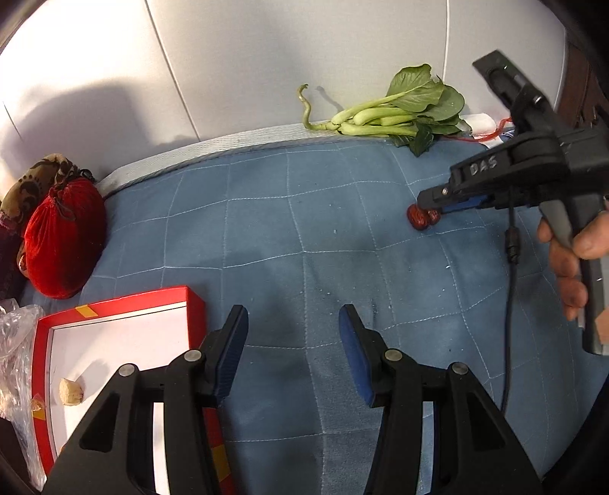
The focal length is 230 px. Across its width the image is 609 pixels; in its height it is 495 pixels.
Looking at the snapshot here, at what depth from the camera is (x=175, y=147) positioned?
30.9 cm

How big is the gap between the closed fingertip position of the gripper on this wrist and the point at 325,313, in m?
0.041

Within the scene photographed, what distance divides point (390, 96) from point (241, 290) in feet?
0.962

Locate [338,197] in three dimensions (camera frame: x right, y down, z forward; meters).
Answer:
(0.043, -0.049, 0.215)

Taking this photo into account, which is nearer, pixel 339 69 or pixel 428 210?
pixel 428 210

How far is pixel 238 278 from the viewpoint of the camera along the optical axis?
18.3cm

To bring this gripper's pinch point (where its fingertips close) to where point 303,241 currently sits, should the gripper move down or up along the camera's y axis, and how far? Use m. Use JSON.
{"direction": "up", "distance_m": 0.041}

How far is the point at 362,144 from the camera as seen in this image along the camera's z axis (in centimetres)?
25.8

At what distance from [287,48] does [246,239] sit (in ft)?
0.789

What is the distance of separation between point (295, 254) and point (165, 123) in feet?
0.928

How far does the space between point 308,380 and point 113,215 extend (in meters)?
0.311

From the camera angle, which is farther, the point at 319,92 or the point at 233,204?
the point at 319,92

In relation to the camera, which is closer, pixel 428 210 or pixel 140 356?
pixel 140 356

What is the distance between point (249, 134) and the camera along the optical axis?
292 millimetres

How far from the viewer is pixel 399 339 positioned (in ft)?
0.479

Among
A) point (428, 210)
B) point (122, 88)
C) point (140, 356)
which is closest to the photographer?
point (140, 356)

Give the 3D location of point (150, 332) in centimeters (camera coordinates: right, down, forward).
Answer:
(-11.9, 7.0, 16.0)

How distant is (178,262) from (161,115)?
0.764 ft

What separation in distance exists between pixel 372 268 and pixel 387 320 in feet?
0.139

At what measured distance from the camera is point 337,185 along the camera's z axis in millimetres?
224

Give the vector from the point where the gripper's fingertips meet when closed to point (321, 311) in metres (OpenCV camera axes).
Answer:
(0.020, 0.010, 0.033)

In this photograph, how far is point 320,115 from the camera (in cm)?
29.6

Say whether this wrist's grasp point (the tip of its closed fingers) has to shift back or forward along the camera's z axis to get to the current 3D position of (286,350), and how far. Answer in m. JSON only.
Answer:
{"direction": "forward", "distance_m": 0.021}

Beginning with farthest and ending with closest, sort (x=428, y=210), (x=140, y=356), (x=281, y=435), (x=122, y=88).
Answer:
(x=122, y=88) → (x=428, y=210) → (x=140, y=356) → (x=281, y=435)

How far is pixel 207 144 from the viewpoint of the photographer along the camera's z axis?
293 millimetres

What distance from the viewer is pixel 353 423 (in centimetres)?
11.5

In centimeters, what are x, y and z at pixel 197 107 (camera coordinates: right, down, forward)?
(-13.4, -19.8, 26.4)
